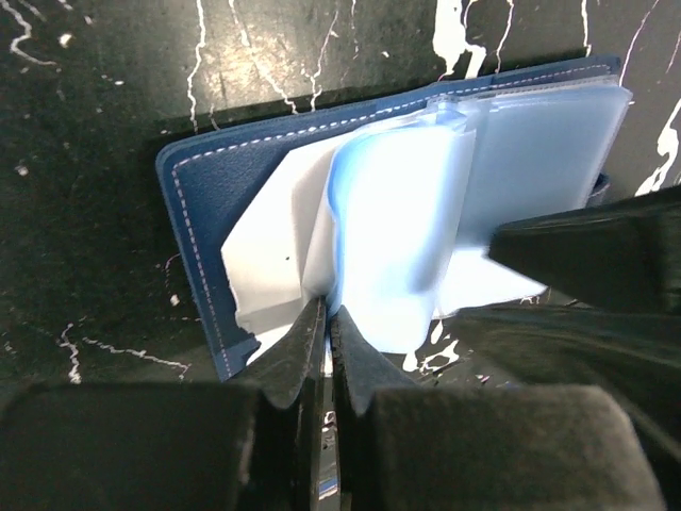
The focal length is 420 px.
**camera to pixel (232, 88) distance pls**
3.9 in

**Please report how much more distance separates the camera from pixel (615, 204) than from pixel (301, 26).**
1.5 in

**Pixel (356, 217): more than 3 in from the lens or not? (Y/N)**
Y

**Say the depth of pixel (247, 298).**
5.4 in

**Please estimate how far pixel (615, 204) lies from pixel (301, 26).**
4.4 in

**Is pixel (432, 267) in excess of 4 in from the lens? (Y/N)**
Y

